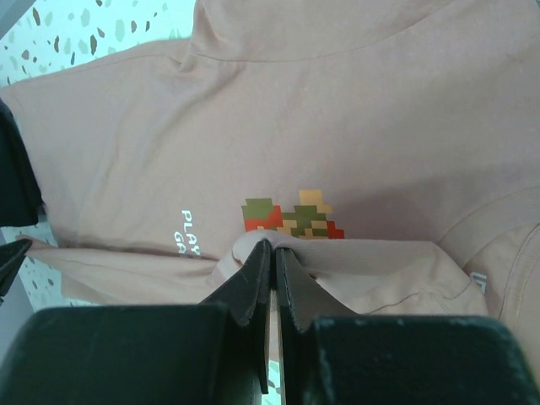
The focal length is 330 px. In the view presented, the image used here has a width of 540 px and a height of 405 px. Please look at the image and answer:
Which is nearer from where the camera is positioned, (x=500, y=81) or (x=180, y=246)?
(x=500, y=81)

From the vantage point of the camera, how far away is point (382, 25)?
215mm

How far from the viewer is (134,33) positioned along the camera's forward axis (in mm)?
326

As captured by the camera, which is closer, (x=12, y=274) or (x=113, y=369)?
(x=113, y=369)

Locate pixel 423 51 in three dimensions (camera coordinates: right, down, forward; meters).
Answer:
(0.092, -0.099, 0.207)

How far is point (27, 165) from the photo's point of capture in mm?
507

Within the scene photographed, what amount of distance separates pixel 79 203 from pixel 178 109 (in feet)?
0.815

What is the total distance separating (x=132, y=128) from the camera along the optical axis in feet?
1.202

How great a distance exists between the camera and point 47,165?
48.4cm

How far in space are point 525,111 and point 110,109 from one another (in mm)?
388

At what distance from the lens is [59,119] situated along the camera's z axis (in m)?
0.435

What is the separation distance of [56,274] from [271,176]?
0.491 metres

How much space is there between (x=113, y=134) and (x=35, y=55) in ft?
0.554

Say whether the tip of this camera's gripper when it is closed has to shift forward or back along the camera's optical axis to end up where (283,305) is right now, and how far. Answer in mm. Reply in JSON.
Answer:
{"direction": "back", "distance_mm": 72}

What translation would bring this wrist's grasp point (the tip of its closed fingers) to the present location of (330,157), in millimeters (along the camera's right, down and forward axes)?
(43, -57, 108)

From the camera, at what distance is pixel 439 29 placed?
19.9cm

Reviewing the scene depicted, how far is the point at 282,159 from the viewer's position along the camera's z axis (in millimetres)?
280

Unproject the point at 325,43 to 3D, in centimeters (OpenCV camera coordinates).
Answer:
(3.5, -11.8, 23.6)

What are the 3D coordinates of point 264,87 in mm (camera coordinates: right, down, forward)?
(-10, -98, 270)

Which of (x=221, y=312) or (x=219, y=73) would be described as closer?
(x=221, y=312)

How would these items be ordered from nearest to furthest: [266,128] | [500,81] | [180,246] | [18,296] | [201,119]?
[500,81] → [266,128] → [201,119] → [180,246] → [18,296]

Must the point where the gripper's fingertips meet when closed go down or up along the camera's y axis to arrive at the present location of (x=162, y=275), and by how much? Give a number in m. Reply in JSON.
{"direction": "down", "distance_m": 0.063}

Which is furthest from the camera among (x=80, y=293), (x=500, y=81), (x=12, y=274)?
(x=80, y=293)

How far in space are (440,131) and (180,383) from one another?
227mm

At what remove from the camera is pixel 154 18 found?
30.9cm

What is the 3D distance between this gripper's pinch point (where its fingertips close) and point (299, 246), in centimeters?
1.1

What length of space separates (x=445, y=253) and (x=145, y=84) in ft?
1.034
